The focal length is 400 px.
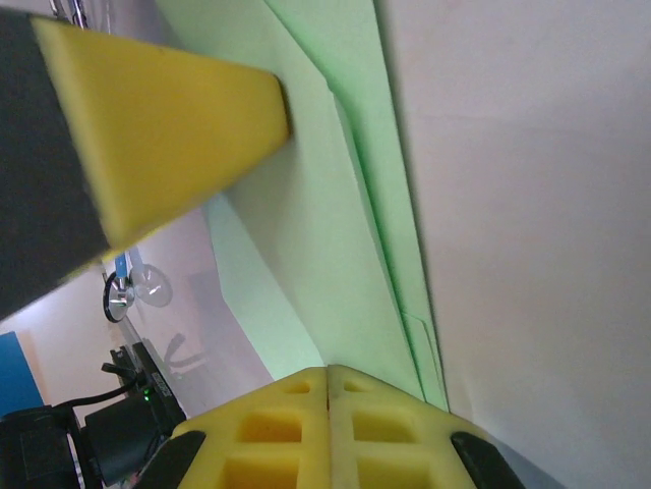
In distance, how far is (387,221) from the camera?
2.66 inches

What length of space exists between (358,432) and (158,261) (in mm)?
204

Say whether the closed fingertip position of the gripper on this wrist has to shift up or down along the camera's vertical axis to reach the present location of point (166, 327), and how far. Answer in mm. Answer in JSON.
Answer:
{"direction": "down", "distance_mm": 26}

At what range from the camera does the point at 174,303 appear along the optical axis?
0.784 feet

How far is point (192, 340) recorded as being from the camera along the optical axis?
9.04 inches

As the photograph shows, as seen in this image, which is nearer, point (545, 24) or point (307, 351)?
point (545, 24)

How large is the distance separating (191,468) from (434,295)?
0.04 meters

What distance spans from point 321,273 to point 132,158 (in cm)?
4.4

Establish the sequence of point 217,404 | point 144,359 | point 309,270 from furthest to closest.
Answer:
point 144,359 → point 217,404 → point 309,270

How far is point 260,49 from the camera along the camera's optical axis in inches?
3.24

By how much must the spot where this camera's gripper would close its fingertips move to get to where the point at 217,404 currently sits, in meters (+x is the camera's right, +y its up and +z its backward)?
(-0.061, -0.057, -0.130)

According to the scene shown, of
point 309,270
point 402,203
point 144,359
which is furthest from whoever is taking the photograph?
point 144,359

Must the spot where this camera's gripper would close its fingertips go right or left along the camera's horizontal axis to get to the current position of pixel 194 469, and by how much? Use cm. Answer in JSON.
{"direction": "left", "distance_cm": 1.9}

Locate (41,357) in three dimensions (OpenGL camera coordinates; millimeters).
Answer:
(-410, -163, -574)

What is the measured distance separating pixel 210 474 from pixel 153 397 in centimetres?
35.0

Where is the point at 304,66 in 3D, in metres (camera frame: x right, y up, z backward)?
(-0.003, 0.032, -0.072)

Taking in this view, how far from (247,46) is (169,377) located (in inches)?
12.93

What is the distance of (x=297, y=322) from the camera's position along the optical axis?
0.11 metres

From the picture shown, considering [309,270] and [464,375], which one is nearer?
[464,375]

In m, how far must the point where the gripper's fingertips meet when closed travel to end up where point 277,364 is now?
0.04

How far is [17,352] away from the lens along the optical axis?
55.3cm

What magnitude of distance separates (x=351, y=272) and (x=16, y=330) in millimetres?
645

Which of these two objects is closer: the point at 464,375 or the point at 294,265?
the point at 464,375

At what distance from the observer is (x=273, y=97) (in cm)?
7.8

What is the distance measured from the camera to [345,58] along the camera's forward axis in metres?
0.06

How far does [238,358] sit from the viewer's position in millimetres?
166

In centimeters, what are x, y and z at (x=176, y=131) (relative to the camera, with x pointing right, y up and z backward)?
(-2.5, 1.9, -6.7)
